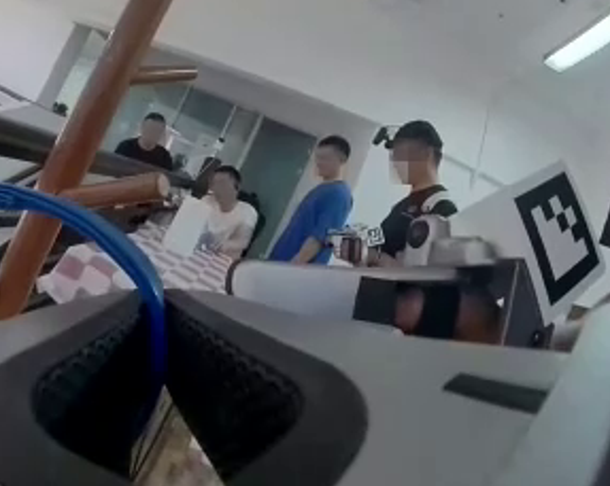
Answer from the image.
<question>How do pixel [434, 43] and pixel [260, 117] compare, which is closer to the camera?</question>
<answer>Pixel [434, 43].</answer>
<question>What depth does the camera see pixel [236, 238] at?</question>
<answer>7.7 ft.</answer>
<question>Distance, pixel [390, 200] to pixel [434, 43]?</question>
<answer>5.0 ft.</answer>
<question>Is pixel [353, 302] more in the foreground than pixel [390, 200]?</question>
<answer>Yes.</answer>
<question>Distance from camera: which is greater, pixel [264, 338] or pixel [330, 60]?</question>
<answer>Pixel [330, 60].</answer>
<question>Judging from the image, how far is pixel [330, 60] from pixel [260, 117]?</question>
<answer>5.9 ft.</answer>
